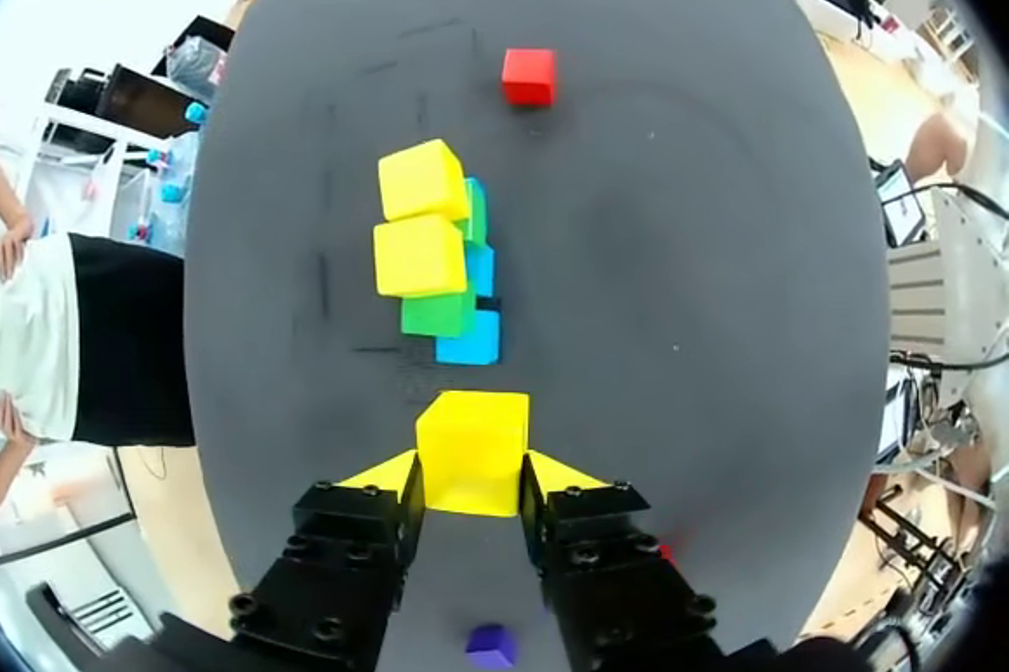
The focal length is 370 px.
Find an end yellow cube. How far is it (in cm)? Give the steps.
Position in the image: (471, 434)
Edges: (419, 450), (522, 455)
Size in pixels = sqrt((522 - 419)^2 + (455 - 450)^2) = 103 px
Real size: about 3.0 cm
Distance = focal length * real size / size in pixels = 370 * 3.0 / 103 = 10.8 cm
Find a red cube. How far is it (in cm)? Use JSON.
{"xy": [528, 66], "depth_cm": 19.0}
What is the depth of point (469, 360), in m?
0.20
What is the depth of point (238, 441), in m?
0.29
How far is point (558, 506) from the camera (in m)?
0.07
